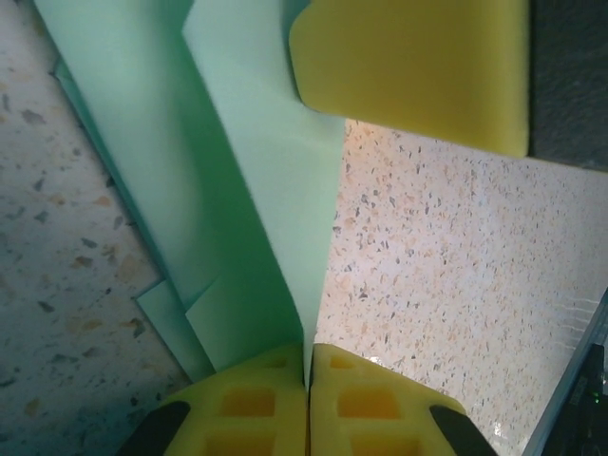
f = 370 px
Measured from the camera, the closer of the point at (479,372) and the point at (98,399) is the point at (98,399).
Along the camera's viewing axis, the point at (280,442) is 5 centimetres out.
Along the camera's viewing axis, the point at (527,441) is 26 centimetres out.
The camera is separated from the point at (206,403) by 6 centimetres.
The point at (267,32) appears at a camera distance of 6 centimetres.
Relative to the camera, the point at (576,368) sits at a depth of 36 centimetres.
The point at (267,32) and the point at (206,403) sit about 6 centimetres from each other.
